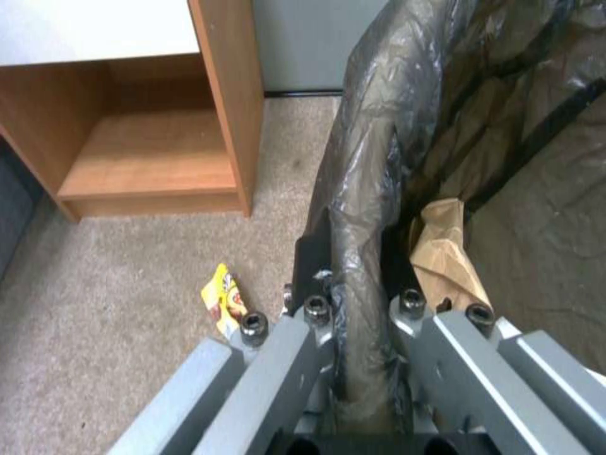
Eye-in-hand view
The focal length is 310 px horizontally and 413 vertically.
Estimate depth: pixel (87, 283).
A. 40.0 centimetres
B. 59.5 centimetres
B
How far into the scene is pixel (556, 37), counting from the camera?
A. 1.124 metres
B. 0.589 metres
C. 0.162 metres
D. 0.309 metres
C
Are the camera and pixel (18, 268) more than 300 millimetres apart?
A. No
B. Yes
B
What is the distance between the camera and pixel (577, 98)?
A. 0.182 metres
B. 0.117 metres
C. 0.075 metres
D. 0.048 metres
A
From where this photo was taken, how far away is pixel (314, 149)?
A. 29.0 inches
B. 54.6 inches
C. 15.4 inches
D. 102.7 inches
A
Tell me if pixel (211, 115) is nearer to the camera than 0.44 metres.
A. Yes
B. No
B
